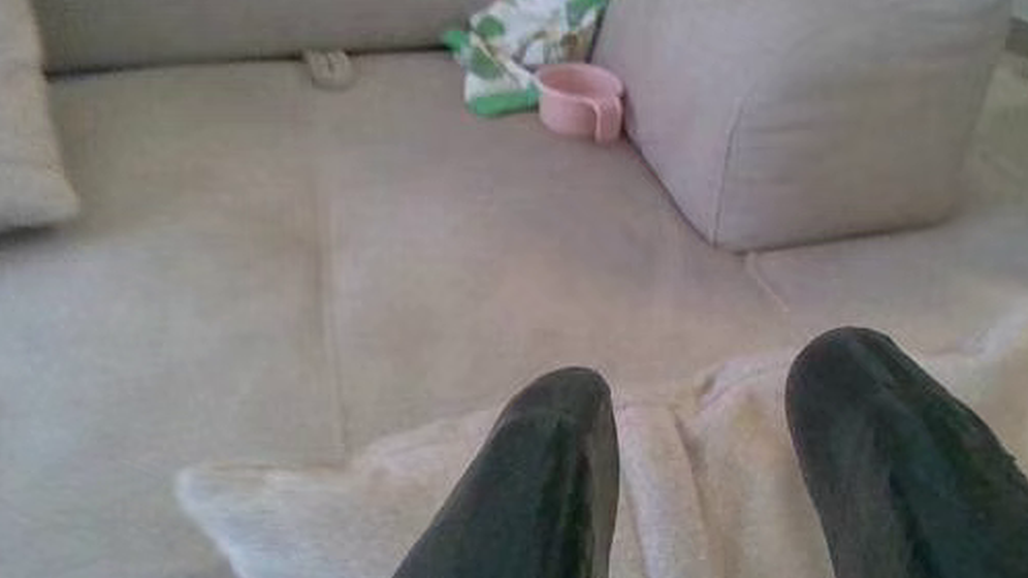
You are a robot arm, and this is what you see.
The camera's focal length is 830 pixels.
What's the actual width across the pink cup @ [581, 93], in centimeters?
About 7.1 cm.
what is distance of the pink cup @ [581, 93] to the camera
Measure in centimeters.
About 71.7 cm.
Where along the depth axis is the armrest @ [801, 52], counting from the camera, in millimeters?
About 543 mm.
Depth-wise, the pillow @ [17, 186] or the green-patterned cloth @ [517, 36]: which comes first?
The pillow.
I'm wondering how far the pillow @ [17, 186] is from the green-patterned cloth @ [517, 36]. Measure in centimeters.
About 44.6 cm.
